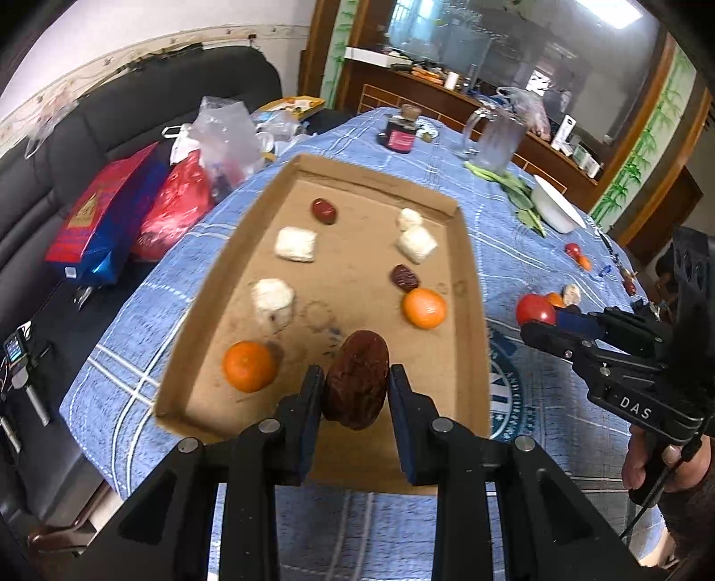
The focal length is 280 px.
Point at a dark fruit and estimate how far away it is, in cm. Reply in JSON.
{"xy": [356, 382], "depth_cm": 10.4}
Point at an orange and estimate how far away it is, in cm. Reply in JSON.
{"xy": [249, 366], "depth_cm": 15.2}
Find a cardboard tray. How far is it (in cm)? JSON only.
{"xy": [346, 291], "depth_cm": 22.8}
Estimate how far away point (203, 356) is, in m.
0.17
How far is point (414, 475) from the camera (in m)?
0.07
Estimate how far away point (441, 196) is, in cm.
29.9
